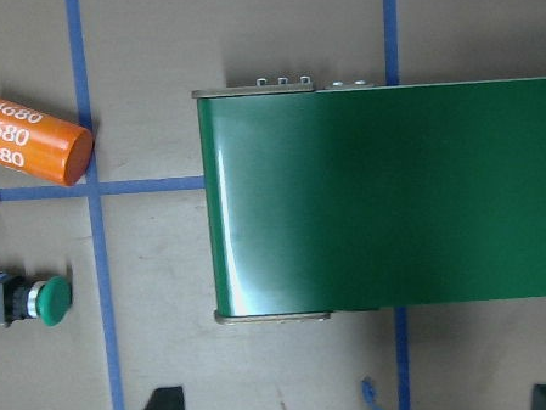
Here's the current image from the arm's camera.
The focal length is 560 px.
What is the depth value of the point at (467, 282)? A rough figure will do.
Approximately 38 cm.
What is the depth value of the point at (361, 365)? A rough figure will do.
Approximately 47 cm.
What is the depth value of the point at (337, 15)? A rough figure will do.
Approximately 42 cm.
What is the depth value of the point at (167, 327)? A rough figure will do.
Approximately 47 cm.
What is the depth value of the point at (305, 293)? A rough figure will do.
Approximately 38 cm.
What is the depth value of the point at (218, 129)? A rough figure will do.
Approximately 37 cm.
